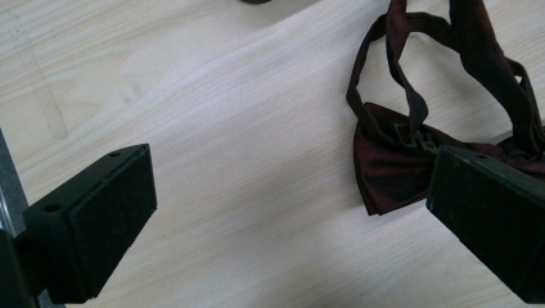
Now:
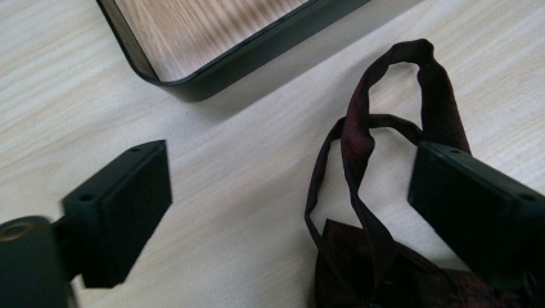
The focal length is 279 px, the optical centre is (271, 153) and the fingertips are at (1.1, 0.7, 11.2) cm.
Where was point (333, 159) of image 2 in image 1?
[371, 57]
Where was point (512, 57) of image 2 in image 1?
out of view
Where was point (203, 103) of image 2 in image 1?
[262, 6]
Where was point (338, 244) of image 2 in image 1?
[378, 118]
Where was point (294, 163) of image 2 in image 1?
[336, 59]
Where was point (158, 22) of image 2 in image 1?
out of view
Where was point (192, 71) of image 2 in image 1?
out of view
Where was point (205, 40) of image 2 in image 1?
out of view
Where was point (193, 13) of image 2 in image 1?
out of view
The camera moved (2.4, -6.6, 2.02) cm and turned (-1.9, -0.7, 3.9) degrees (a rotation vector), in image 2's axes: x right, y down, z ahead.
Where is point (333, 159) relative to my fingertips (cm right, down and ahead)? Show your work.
Same point in image 1: (371, 57)
Lens distortion: small
Corrected for the turn = (371, 57) rotated by (1.9, 0.7, -3.9) degrees = (369, 39)
Parallax in y = 39 - 159 = -120 px
Pixels from centre = 39 - 153 = -114 px
Depth = (focal length * move down - pixels from centre * move ahead) / parallax = (279 * (-6.6) - (-114) * 2.02) / (-120) = (-1841.4 - (-230.28)) / (-120) = -1611.12 / (-120) = 13.4 cm
Right of the camera = (x - centre x) * depth / focal length = (333 - 271) * 13.4 / 279 = 3.0 cm
Down from the camera = (y - centre y) * depth / focal length = (159 - 153) * 13.4 / 279 = 0.3 cm
From the fingertips = (right, down, depth) - fingertips = (3.0, 0.3, 13.4) - (1.1, 0.7, 11.2) = (1.9, -0.4, 2.2) cm
Between the fingers? no
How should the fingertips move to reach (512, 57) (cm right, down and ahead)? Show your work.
Same point in image 1: out of view, so can't triangulate
Depth ≈ 13.1 cm
Right of the camera = (x - centre x) * depth / focal length = (512 - 271) * 13.1 / 279 = 11.3 cm
Down from the camera = (y - centre y) * depth / focal length = (57 - 153) * 13.1 / 279 = -4.5 cm
From the fingertips = (right, down, depth) - fingertips = (11.3, -4.5, 13.1) - (1.1, 0.7, 11.2) = (10.2, -5.2, 1.9) cm
Between the fingers? no
